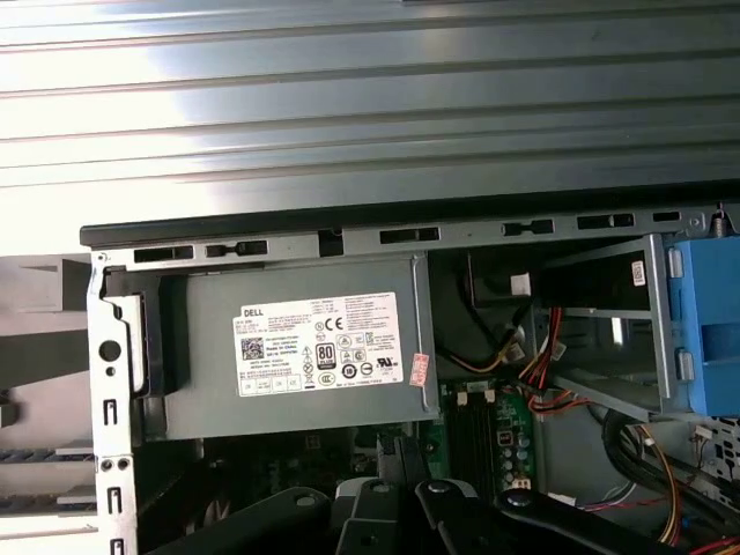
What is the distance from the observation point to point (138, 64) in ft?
1.248

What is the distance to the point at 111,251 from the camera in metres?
0.205

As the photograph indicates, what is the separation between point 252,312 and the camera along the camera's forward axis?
0.706 ft

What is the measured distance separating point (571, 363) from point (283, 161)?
283 millimetres

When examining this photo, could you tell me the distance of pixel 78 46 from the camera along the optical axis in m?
0.380

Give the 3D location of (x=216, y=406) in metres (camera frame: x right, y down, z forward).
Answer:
(-0.072, 0.057, 0.213)

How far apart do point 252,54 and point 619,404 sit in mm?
375

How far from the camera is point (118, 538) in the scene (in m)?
0.195

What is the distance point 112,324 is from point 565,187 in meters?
0.346

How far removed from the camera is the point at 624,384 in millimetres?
282

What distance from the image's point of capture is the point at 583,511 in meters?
0.099

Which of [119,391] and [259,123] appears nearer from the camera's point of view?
[119,391]

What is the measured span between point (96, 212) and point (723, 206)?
1.398ft

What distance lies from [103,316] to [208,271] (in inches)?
1.91

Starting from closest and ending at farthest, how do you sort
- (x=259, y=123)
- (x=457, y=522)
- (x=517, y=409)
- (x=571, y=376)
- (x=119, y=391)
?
(x=457, y=522)
(x=119, y=391)
(x=571, y=376)
(x=517, y=409)
(x=259, y=123)

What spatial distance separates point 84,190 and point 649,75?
0.486 meters

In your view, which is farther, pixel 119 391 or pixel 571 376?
pixel 571 376

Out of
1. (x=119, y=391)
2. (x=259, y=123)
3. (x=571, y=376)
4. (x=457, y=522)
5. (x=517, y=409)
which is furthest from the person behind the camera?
(x=259, y=123)

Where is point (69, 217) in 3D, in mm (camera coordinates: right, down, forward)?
(-249, -55, 375)

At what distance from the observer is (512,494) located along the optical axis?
10.7 centimetres

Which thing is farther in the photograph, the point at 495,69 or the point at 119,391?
the point at 495,69

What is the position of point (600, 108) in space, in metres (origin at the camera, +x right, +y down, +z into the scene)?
(0.196, -0.150, 0.385)

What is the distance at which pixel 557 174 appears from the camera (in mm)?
382
